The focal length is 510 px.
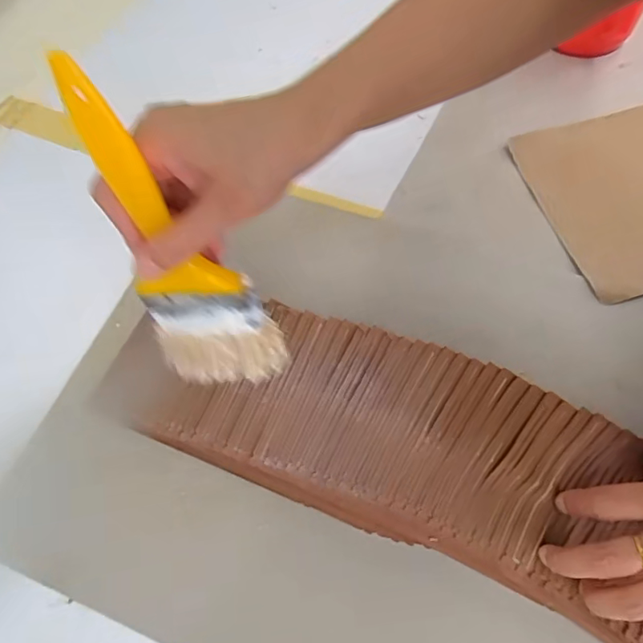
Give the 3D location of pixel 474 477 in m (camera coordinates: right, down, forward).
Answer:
(0.101, 0.103, 0.337)

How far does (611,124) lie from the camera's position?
0.501 metres

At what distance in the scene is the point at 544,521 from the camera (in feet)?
1.067

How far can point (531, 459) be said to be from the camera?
0.333m

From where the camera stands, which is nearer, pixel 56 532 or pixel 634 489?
pixel 634 489

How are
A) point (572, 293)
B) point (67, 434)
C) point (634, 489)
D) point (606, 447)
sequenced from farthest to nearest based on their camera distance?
point (572, 293)
point (67, 434)
point (606, 447)
point (634, 489)

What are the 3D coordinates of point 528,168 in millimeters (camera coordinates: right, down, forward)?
(196, -144, 483)

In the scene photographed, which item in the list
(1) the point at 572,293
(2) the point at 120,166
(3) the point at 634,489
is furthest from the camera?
(1) the point at 572,293

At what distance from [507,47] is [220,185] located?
180 millimetres

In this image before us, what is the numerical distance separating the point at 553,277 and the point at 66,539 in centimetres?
42.7

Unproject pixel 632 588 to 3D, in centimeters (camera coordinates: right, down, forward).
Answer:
(16.2, 13.9, 26.7)

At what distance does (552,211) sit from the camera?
1.517 feet

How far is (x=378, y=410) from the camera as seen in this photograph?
35.5 cm

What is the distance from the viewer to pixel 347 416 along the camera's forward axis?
1.170 feet

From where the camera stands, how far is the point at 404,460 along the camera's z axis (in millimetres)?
345

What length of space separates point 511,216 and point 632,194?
11.4 cm

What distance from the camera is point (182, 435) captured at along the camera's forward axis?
1.229 feet

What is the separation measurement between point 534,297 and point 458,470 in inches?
7.01

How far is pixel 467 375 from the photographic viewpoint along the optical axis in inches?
13.77

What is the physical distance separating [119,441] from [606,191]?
1.542 ft

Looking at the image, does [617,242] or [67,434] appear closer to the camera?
[67,434]

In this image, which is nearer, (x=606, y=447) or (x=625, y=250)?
(x=606, y=447)

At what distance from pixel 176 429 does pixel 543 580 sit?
26.4 cm
